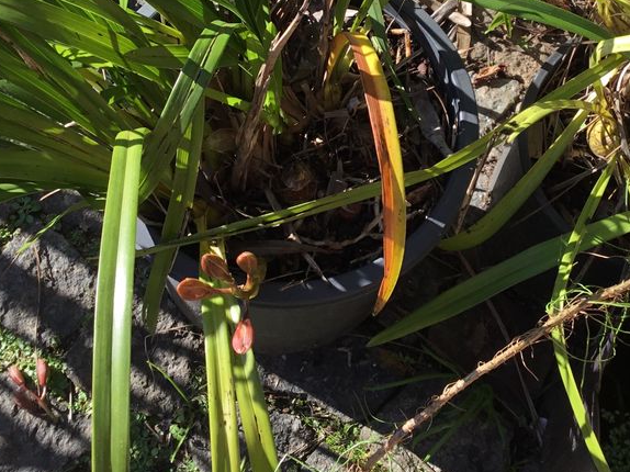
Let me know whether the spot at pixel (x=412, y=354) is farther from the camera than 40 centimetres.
yes
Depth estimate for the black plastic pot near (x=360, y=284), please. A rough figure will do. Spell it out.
eighty-three centimetres
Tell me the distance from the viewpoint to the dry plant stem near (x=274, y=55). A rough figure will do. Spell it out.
seventy-two centimetres
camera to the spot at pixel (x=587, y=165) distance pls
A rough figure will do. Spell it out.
ninety-six centimetres
